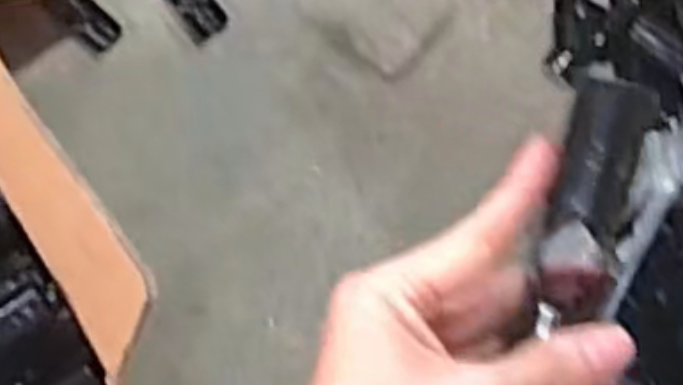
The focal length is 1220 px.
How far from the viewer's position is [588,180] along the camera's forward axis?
0.421m

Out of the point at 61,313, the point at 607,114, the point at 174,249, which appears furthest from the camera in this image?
the point at 174,249

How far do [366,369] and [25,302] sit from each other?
1.381ft

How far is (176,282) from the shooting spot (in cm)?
92.0

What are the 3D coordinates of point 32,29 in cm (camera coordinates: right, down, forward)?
(-25.1, -13.2, 97.5)

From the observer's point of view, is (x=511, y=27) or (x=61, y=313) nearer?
(x=61, y=313)

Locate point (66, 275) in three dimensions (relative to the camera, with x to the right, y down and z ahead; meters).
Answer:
(-0.177, 0.053, 0.781)

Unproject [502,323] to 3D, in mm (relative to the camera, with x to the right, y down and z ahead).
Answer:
(58, 47, 447)

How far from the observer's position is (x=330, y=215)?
0.948 meters

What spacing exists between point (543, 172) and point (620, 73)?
22.84 inches

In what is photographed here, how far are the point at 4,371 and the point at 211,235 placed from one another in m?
0.229

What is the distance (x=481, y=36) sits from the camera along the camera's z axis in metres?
1.005

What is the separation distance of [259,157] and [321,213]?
6.9 centimetres

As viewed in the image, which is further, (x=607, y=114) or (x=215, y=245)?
(x=215, y=245)

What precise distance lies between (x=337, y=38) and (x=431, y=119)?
106mm

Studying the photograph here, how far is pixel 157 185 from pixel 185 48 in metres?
0.122

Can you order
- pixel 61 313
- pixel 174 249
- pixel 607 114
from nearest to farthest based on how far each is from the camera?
1. pixel 607 114
2. pixel 61 313
3. pixel 174 249

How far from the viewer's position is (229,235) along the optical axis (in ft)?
3.080

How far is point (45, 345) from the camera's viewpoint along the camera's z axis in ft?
2.487

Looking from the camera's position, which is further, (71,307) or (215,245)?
(215,245)

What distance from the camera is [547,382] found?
0.393 metres

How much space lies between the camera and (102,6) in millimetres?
993

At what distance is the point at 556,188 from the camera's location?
0.423 meters
